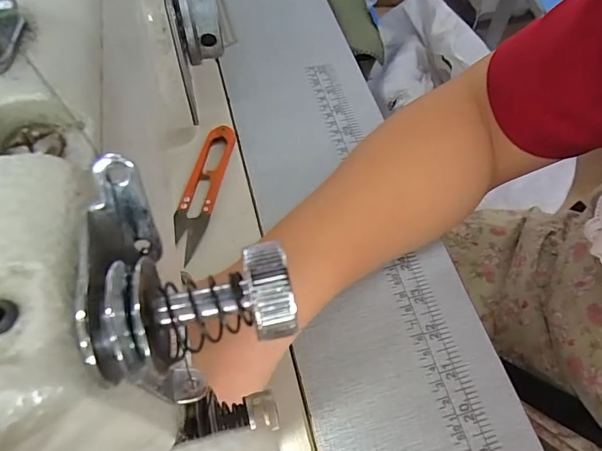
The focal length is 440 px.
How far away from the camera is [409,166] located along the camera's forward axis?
10.16 inches

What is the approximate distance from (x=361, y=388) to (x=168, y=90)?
197 mm

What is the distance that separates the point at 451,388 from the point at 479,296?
220 mm

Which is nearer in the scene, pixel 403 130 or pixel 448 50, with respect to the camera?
pixel 403 130

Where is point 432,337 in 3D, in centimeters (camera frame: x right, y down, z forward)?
(8.5, 7.3, 28.3)

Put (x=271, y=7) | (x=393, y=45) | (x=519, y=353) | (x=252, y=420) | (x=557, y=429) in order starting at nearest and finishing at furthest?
(x=252, y=420)
(x=557, y=429)
(x=519, y=353)
(x=271, y=7)
(x=393, y=45)

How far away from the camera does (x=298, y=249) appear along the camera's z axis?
0.23m

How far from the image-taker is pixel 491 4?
4.699 ft

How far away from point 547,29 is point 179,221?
0.27 m

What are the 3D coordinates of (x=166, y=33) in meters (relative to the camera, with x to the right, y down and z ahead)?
(-0.054, -0.078, 0.184)

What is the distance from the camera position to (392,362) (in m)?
0.28

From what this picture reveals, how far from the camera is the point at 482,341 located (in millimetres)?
281

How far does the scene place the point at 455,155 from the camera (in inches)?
10.21

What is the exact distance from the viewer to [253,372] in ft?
0.68

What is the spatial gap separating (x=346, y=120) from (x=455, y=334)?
7.76 inches

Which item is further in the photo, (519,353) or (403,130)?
(519,353)

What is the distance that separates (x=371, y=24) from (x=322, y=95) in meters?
0.15

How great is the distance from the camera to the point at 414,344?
28.1 cm

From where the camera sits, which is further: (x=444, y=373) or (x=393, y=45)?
(x=393, y=45)

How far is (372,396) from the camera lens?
26.5 centimetres

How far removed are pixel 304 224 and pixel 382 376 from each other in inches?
4.20

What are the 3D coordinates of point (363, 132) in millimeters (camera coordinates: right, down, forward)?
(53, -78, 370)

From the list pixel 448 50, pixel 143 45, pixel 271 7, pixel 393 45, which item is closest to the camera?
pixel 143 45
